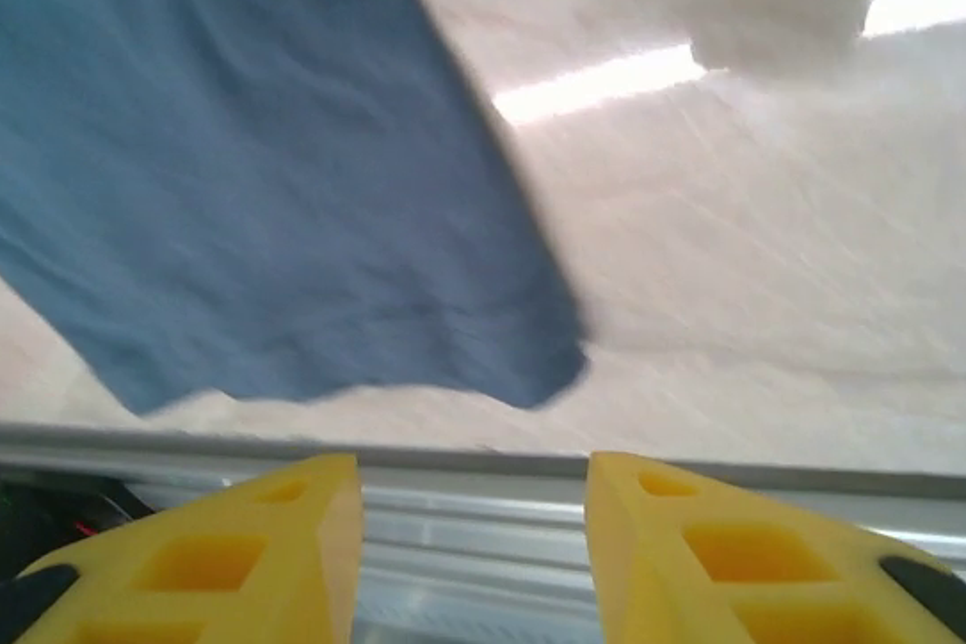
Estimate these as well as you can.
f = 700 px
Could you work out the full three-part move from my fingertips to the blue fabric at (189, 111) (meters)? No need to be exact. Return JSON. Count right and down and forward as positive.
Answer:
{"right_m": -0.07, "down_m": -0.02, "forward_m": 0.09}
